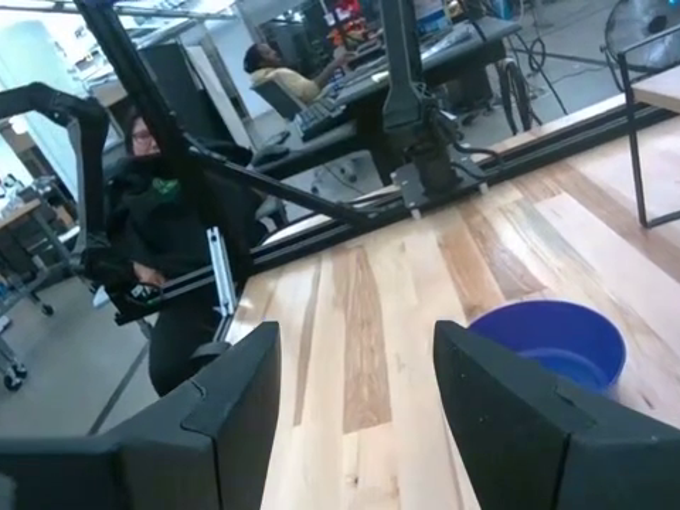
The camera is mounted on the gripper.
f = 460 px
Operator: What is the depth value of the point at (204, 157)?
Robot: 70 cm
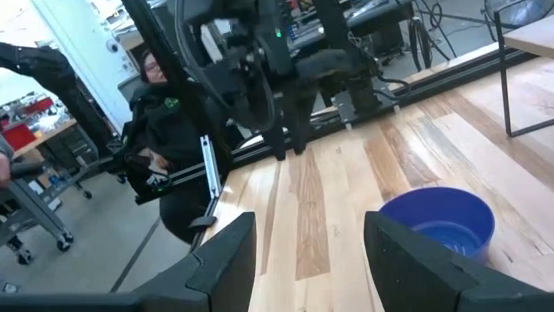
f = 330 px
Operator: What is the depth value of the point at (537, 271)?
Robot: 28 cm
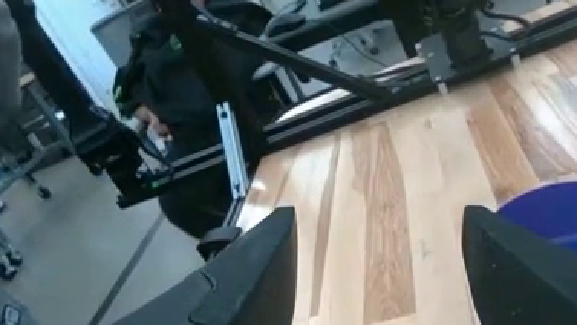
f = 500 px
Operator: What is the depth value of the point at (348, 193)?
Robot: 58 cm
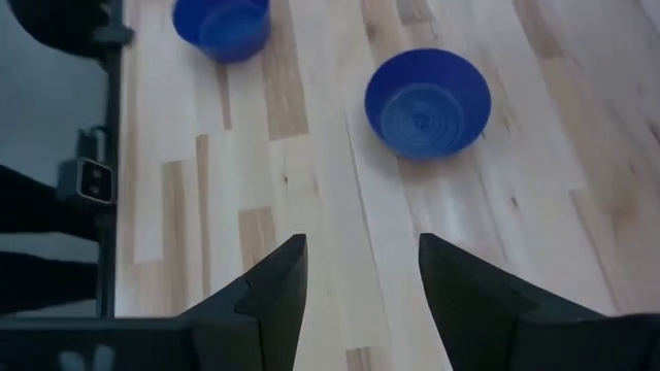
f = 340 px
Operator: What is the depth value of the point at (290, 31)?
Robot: 41 cm
